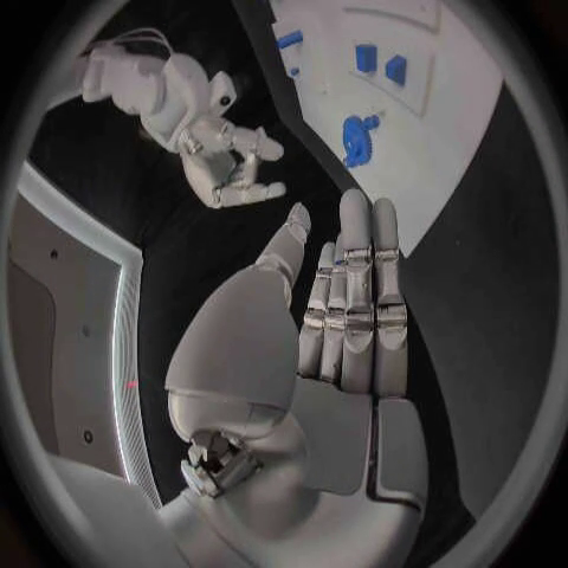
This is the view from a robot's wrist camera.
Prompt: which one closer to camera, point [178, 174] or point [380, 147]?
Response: point [380, 147]

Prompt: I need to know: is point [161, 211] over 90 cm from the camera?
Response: Yes.

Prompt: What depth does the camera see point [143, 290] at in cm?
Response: 118.5

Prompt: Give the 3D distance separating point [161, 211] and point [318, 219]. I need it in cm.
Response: 138.8

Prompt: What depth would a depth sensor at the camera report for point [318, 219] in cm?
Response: 62.1

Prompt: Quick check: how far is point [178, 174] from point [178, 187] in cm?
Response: 9.7

